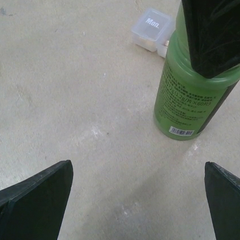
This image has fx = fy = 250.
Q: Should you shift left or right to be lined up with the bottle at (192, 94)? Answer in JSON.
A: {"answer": "right"}
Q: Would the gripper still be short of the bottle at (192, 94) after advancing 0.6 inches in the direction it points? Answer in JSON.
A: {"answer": true}
